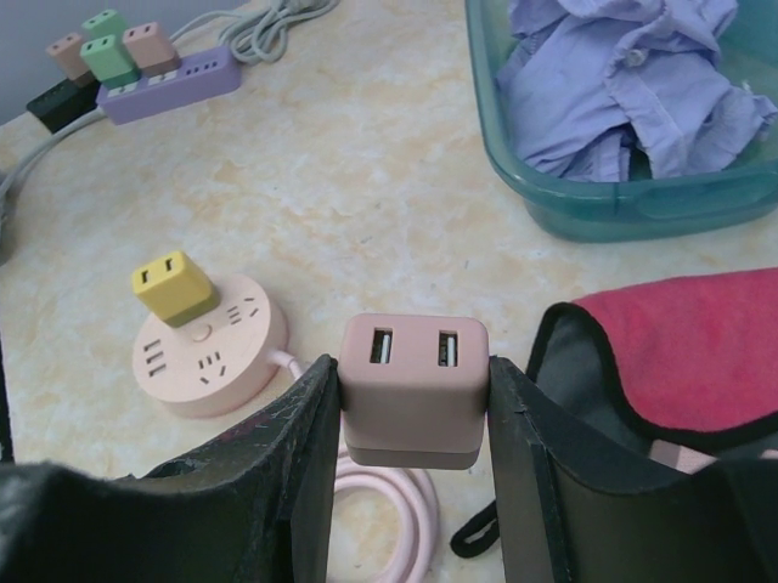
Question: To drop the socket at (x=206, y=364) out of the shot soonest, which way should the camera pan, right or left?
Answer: right

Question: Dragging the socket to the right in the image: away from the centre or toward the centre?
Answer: toward the centre

